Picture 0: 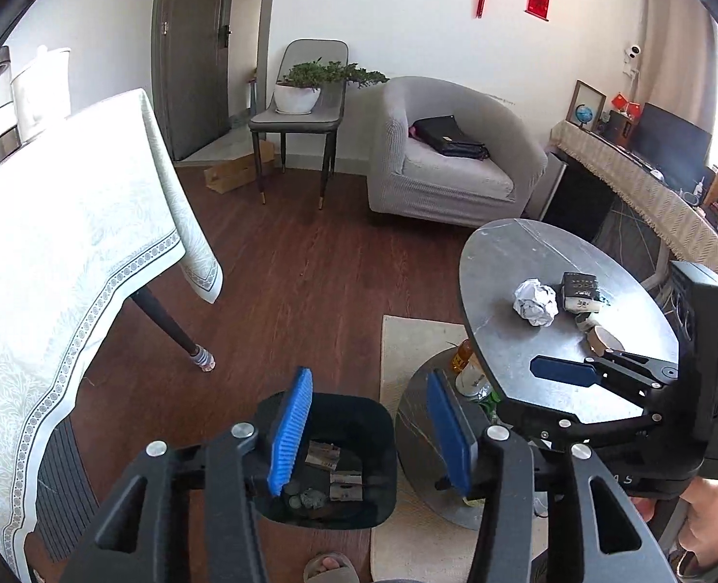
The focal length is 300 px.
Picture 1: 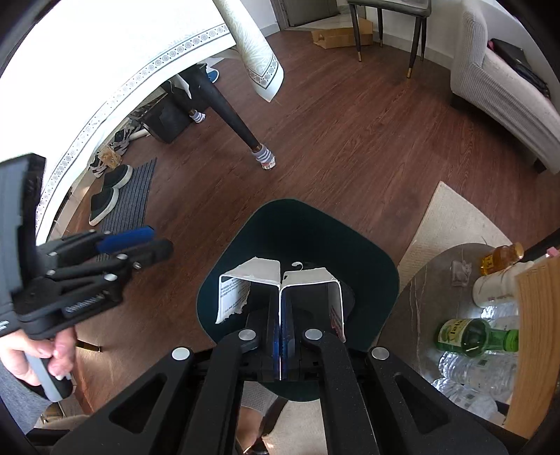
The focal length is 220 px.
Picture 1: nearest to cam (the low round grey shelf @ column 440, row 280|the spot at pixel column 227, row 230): low round grey shelf @ column 440, row 280
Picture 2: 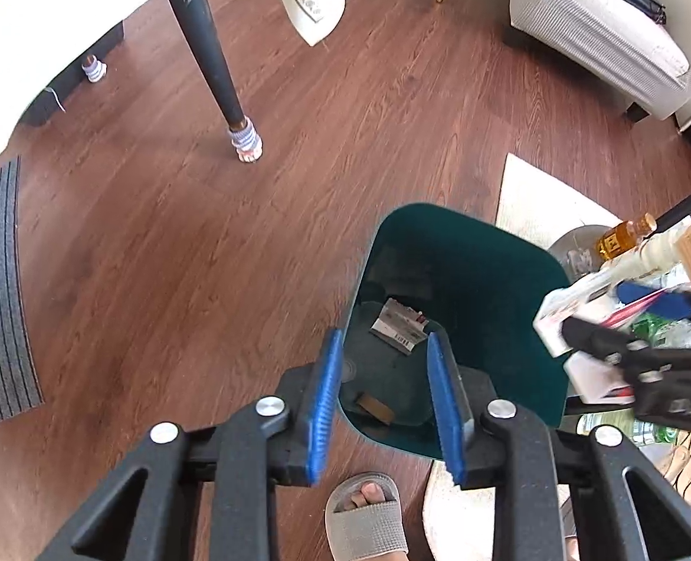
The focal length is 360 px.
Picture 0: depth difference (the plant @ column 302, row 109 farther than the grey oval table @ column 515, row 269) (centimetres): 81.2
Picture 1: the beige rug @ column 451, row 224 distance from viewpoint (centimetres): 47.3
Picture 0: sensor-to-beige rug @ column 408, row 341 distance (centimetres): 89.9
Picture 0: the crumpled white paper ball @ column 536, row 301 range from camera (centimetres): 27.4
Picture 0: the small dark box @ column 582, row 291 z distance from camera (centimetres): 29.6
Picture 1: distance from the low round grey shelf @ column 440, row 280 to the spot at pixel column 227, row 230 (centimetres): 57.2
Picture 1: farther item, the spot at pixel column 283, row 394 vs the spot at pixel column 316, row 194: spot at pixel column 316, row 194
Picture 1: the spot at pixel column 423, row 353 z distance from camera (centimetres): 29.0
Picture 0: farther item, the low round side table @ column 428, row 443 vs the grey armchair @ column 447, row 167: grey armchair
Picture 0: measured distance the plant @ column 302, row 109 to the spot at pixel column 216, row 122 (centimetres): 149.3
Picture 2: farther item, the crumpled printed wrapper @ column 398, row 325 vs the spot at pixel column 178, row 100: spot at pixel column 178, row 100
